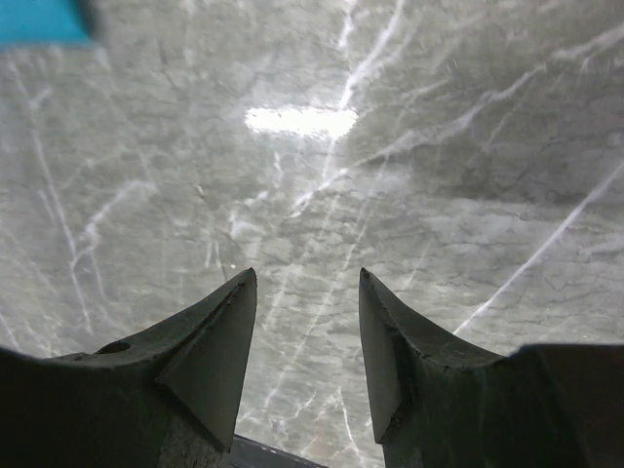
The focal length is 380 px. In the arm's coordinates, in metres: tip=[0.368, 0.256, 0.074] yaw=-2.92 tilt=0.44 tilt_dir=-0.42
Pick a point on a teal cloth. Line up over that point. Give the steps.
Teal cloth: pixel (29, 21)
Going straight down, the gripper lands at: (351, 206)
Gap right in the picture ≈ -0.158 m
Gap up in the picture ≈ 0.080 m
Picture right, in the arm's axes = (cos(yaw), sin(yaw)) = (cos(-2.92), sin(-2.92)) = (-0.976, -0.220)
Picture up, in the arm's axes = (-sin(yaw), cos(yaw)) = (0.220, -0.976)
Move = gap right × picture right + gap up × picture up = -0.158 × (-0.976, -0.220) + 0.080 × (0.220, -0.976) = (0.172, -0.043) m
Target = tip + move = (0.368, 0.256) + (0.172, -0.043) = (0.540, 0.213) m
Distance to move = √(0.172² + (-0.043)²) = 0.177 m
Already lined up (within 0.02 m)? 0.177 ≥ 0.02, so no
